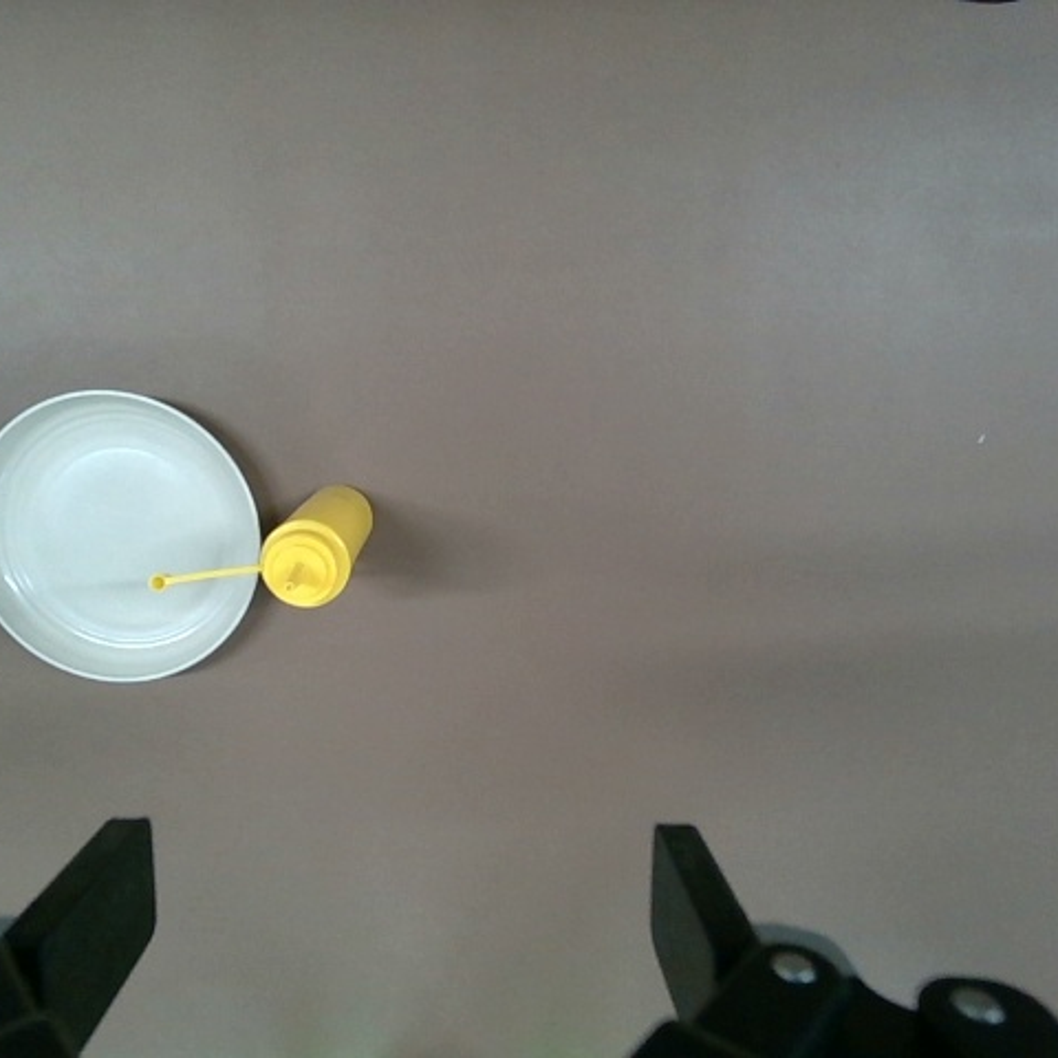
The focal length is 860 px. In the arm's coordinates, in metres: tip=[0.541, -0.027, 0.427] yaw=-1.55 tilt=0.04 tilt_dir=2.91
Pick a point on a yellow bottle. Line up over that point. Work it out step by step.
Yellow bottle: pixel (311, 552)
Where the gripper would land: (450, 523)
Error right in the picture ≈ -0.069 m
Error up in the picture ≈ 0.007 m (measured parallel to the ground, though from here the point appears below the landing spot)
Picture right, in the arm's axes = (cos(yaw), sin(yaw)) = (cos(-1.55), sin(-1.55)) = (0.021, -1.000)
Picture up, in the arm's axes = (-sin(yaw), cos(yaw)) = (1.000, 0.021)
Move = error right * picture right + error up * picture up = -0.069 * (0.021, -1.000) + 0.007 * (1.000, 0.021) = (0.006, 0.069) m
Target = tip + move = (0.541, -0.027) + (0.006, 0.069) = (0.547, 0.042) m
Length of the move = sqrt(0.006^2 + 0.069^2) = 0.069 m
Already lined up (within 0.02 m)? 0.069 >= 0.02, so no
